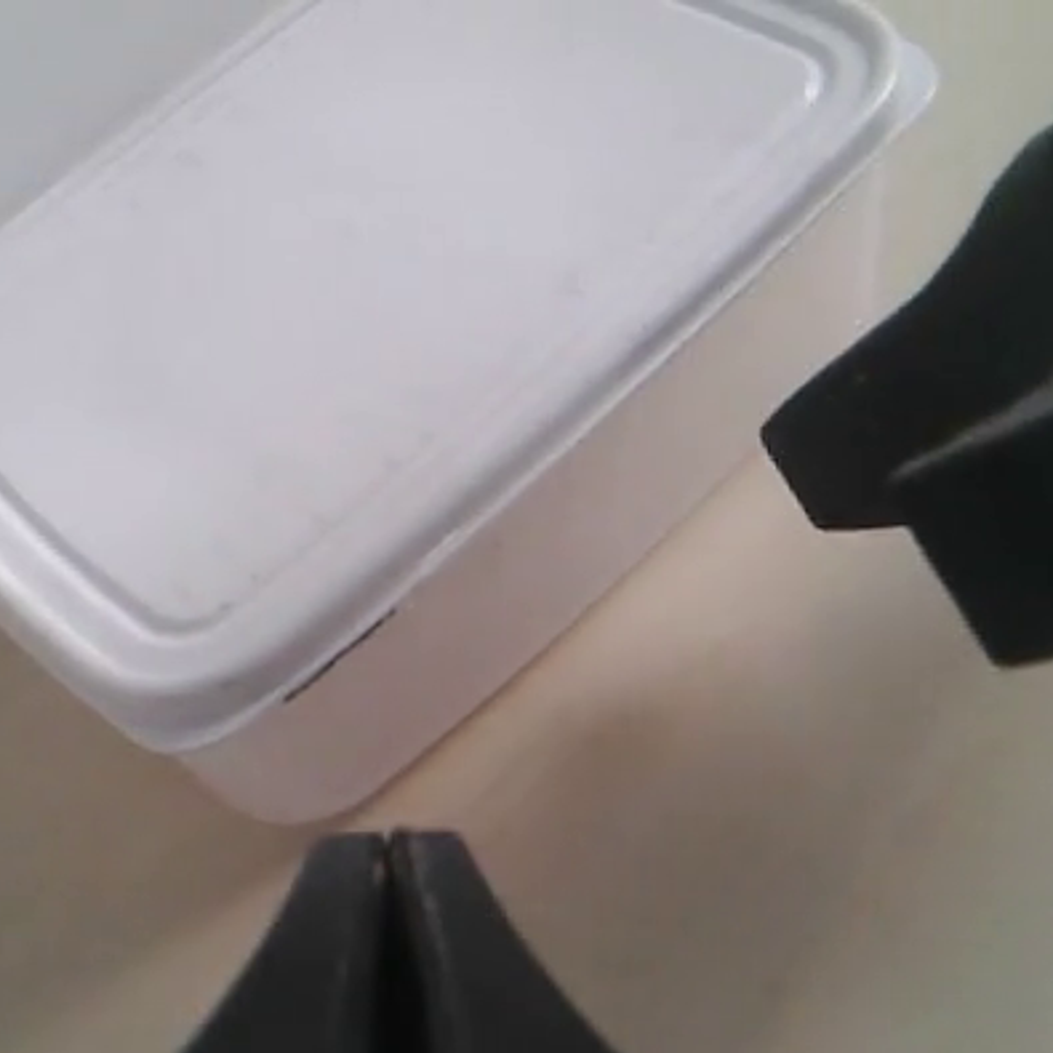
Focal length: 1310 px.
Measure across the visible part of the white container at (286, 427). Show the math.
True size ≈ 13.6 cm
Edge pixels: (219, 62), (644, 551)
Apparent size = √((644 − 219)² + (551 − 62)²) = 648 px
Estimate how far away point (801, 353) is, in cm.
25.5
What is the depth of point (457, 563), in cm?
20.6
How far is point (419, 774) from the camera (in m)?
0.248
